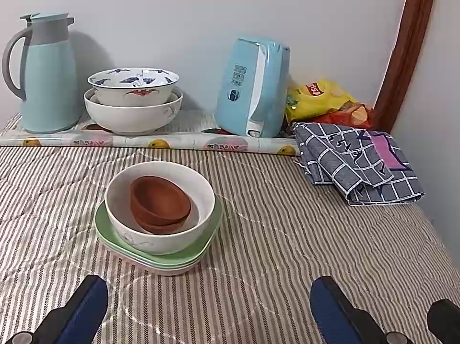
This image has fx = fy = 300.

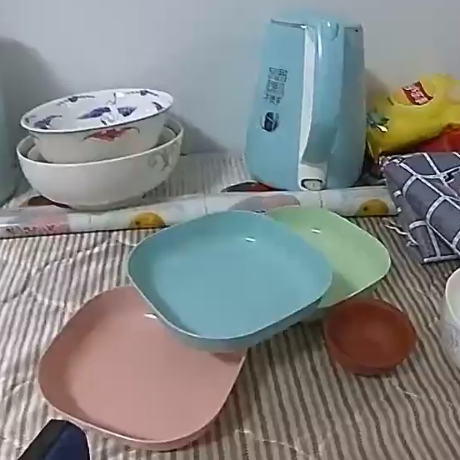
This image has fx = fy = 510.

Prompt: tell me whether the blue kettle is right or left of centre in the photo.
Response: right

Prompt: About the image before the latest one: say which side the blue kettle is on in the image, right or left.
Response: left

